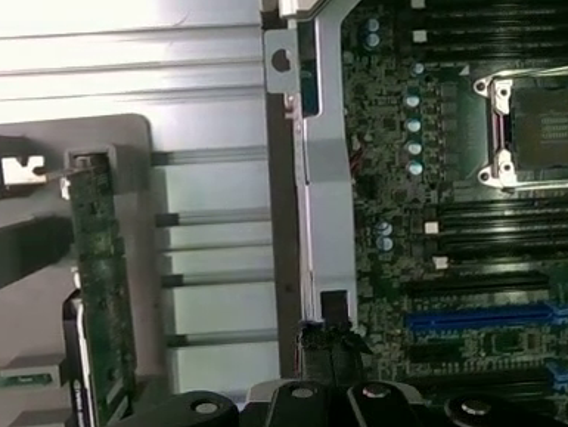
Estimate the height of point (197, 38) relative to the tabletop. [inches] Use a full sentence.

Relative to the tabletop, the height of point (197, 38) is 0.0 inches.

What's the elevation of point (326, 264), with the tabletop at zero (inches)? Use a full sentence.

Measured up from the tabletop, point (326, 264) is at 6.5 inches.

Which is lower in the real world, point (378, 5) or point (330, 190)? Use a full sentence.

The one that's lower is point (378, 5).

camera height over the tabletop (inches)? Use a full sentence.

The lens's height over the tabletop is 14.8 inches.

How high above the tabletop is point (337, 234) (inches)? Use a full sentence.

Measured up from the tabletop, point (337, 234) is at 6.5 inches.

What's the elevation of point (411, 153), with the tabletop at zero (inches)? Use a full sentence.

Relative to the tabletop, the height of point (411, 153) is 0.8 inches.

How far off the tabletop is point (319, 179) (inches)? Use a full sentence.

Point (319, 179) is 6.5 inches above the tabletop.

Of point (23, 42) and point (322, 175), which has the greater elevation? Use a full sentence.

The one that's higher is point (322, 175).

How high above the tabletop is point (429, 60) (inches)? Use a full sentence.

Point (429, 60) is 0.7 inches above the tabletop.

